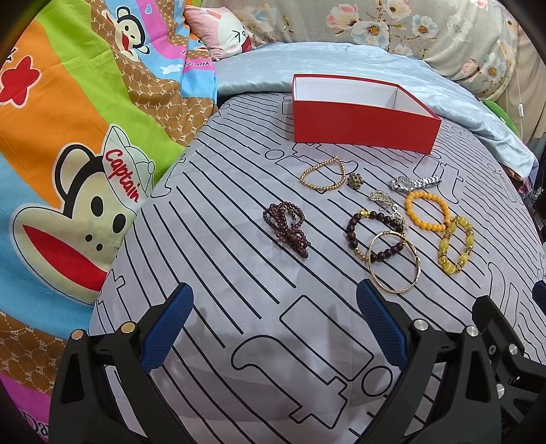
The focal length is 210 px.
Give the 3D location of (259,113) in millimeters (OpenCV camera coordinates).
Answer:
(-26, -204, 357)

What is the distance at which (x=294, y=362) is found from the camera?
0.126m

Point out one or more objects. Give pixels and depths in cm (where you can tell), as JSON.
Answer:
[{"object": "bright cartoon monkey blanket", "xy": [68, 154]}, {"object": "dark bead bracelet", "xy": [375, 235]}, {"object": "dark red bead strand", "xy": [288, 230]}, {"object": "open red box", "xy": [361, 117], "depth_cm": 23.7}, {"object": "gold bead chain", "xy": [322, 176]}, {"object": "gold bangle", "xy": [394, 261]}]

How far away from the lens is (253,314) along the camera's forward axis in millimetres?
151

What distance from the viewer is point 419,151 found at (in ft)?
0.847

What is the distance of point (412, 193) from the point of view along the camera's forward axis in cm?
20.6

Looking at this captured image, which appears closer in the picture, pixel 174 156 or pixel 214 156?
pixel 214 156

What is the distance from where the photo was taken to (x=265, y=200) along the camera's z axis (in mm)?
220

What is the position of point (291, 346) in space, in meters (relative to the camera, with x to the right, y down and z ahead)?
(0.014, 0.091, 0.134)

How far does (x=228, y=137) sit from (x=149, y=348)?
306 millimetres

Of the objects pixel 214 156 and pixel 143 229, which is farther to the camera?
pixel 214 156

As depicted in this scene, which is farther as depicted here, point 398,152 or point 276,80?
point 276,80

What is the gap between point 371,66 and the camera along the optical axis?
1.820 ft

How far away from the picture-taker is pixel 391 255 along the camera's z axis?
0.168 meters

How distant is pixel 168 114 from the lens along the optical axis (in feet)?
1.236

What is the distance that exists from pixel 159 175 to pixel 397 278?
340mm

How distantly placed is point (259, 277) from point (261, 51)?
103.6cm

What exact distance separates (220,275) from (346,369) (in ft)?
0.419
